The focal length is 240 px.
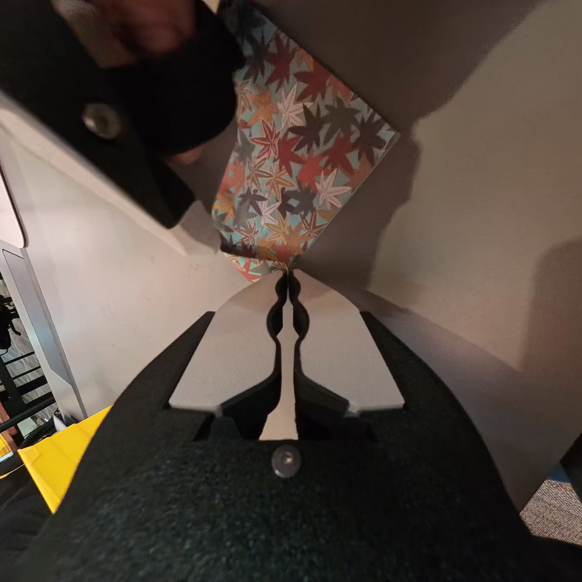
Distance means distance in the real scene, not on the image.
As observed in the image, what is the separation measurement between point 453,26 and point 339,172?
0.057m

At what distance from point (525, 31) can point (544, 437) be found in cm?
15.5

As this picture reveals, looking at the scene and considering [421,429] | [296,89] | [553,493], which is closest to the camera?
[421,429]

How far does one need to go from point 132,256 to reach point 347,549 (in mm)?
254

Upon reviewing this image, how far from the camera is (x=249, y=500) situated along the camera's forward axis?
0.143 feet

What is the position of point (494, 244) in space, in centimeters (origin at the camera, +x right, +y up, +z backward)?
(8.0, 1.8, -9.6)

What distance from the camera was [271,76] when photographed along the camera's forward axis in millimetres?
114

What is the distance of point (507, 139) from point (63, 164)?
0.137m

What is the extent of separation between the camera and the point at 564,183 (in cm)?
8.2

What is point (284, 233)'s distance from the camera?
0.454 feet

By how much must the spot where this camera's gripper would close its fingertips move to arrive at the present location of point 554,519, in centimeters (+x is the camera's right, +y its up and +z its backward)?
(75.5, -66.1, -55.4)

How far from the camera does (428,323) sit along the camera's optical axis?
11.8cm

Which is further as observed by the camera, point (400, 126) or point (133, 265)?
point (133, 265)

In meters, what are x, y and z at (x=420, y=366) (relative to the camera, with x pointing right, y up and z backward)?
(0.039, -0.022, -0.073)

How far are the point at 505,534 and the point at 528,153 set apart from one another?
108 mm

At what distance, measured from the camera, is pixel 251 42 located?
4.45 inches

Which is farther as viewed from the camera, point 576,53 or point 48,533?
point 576,53

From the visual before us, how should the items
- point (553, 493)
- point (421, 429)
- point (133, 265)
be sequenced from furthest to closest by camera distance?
1. point (553, 493)
2. point (133, 265)
3. point (421, 429)

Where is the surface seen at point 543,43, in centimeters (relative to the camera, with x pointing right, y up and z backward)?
(7.7, 7.6, -7.5)

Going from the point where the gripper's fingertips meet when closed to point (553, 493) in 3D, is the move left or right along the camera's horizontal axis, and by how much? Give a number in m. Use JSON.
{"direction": "right", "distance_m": 0.740}

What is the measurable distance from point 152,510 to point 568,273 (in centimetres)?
14.0

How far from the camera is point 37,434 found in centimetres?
103.9

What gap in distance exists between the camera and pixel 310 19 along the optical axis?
0.102 meters

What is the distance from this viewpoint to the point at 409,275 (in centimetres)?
11.5

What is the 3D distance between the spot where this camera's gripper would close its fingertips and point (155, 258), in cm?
13.2

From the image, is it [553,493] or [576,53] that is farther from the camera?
[553,493]

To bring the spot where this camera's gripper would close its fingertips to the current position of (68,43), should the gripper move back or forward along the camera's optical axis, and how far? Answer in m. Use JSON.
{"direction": "back", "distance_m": 0.104}
